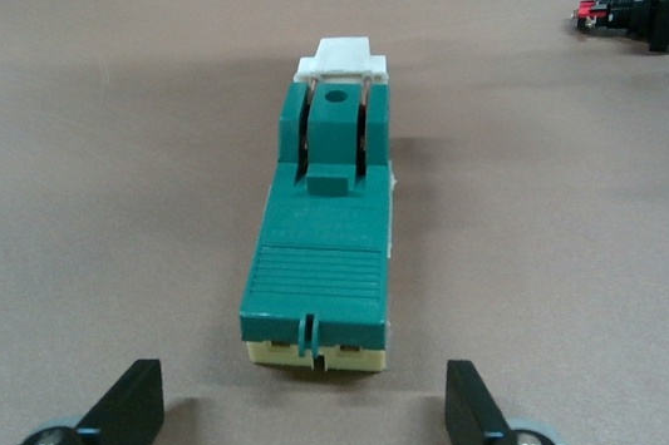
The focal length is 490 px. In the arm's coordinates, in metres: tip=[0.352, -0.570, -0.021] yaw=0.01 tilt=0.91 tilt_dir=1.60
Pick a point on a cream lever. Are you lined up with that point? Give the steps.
Cream lever: at (343, 59)
Going straight down, the gripper lands at: (303, 389)
Error right in the picture ≈ 0.018 m
Error up in the picture ≈ 0.117 m
Picture right, in the arm's axes = (cos(yaw), sin(yaw)) = (cos(0.01), sin(0.01)) = (1.000, 0.010)
Picture up, in the arm's axes = (-sin(yaw), cos(yaw)) = (-0.010, 1.000)
Move = error right * picture right + error up * picture up = 0.018 * (1.000, 0.010) + 0.117 * (-0.010, 1.000) = (0.017, 0.117) m
New position = tip + move = (0.352, -0.570) + (0.017, 0.117) = (0.369, -0.453) m
Distance to move = sqrt(0.017^2 + 0.117^2) = 0.118 m
Lined up (within 0.02 m)? 0.118 >= 0.02, so no
